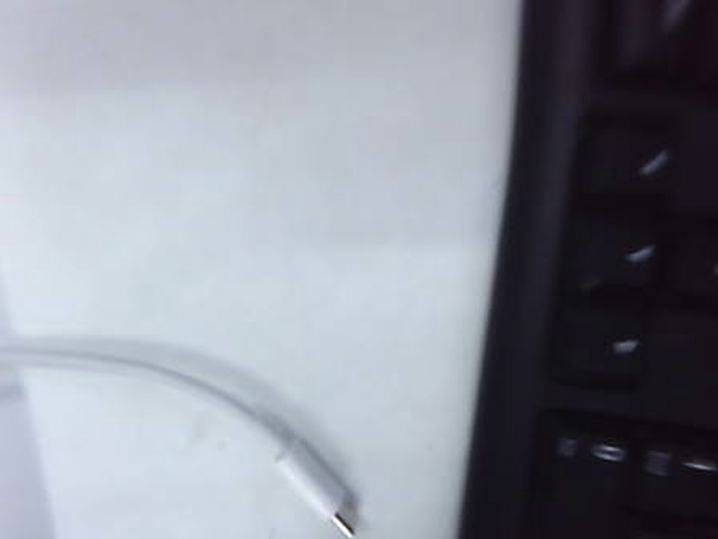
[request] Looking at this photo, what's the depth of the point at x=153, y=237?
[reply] Approximately 6.6 in.
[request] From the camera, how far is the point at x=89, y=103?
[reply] Approximately 6.6 in.
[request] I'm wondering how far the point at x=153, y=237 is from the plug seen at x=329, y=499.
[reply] Approximately 2.9 in.
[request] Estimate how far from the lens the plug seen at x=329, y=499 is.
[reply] Approximately 6.6 in.
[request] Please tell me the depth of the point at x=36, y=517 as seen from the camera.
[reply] Approximately 6.5 in.
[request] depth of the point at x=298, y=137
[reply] Approximately 6.6 in.
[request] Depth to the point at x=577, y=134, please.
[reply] Approximately 6.0 in.
